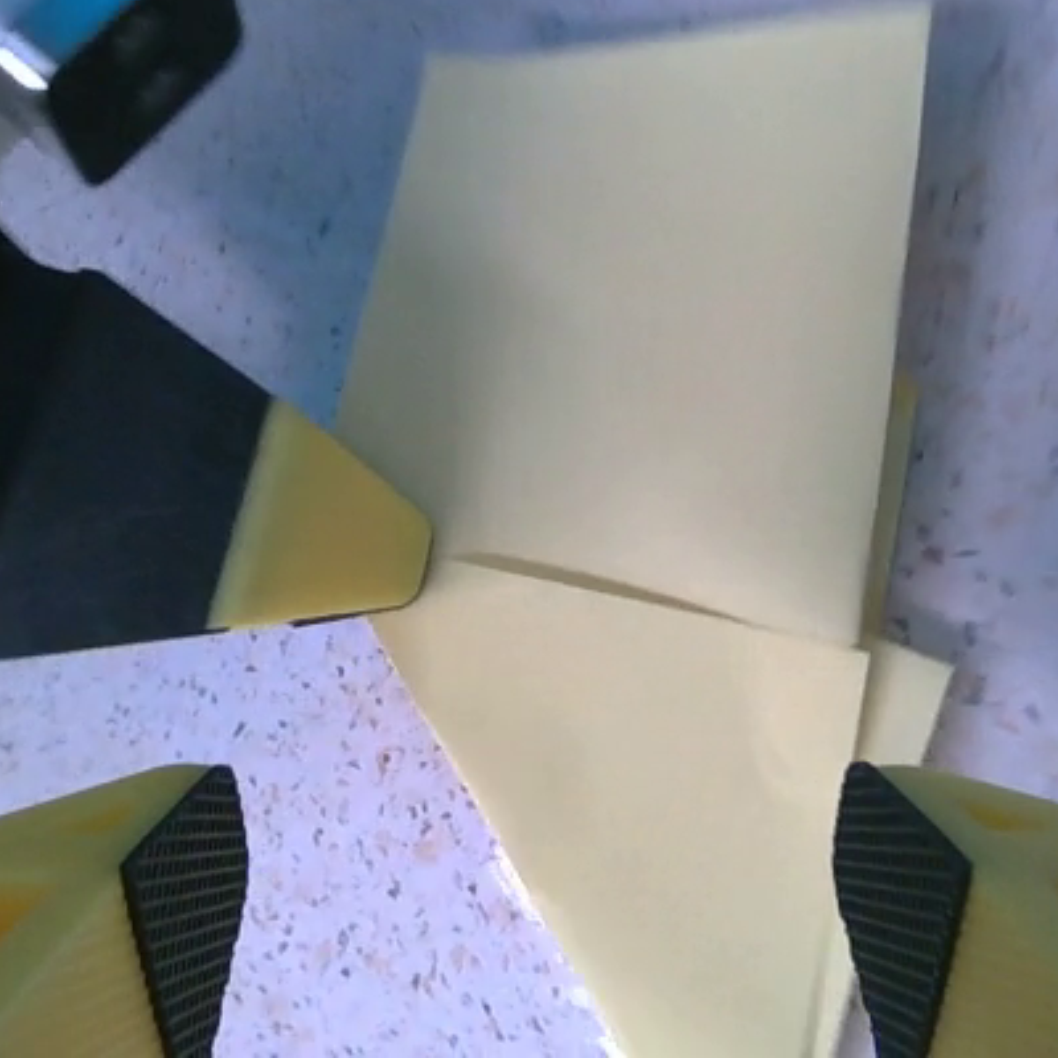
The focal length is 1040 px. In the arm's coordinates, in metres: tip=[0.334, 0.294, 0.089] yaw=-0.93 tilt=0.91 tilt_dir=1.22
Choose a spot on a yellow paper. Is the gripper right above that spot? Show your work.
Yellow paper: pixel (646, 752)
Where the gripper would land: (861, 770)
Gap right in the picture ≈ -0.033 m
Gap up in the picture ≈ 0.002 m
Picture right, in the arm's axes = (cos(yaw), sin(yaw)) = (cos(-0.93), sin(-0.93)) = (0.598, -0.802)
Picture up, in the arm's axes = (-sin(yaw), cos(yaw)) = (0.802, 0.598)
Move = gap right * picture right + gap up * picture up = -0.033 * (0.598, -0.802) + 0.002 * (0.802, 0.598) = (-0.018, 0.028) m
Target = tip + move = (0.334, 0.294) + (-0.018, 0.028) = (0.316, 0.322) m
Distance to move = sqrt((-0.018)^2 + 0.028^2) = 0.033 m
Lined up (within 0.02 m)? 0.033 >= 0.02, so no
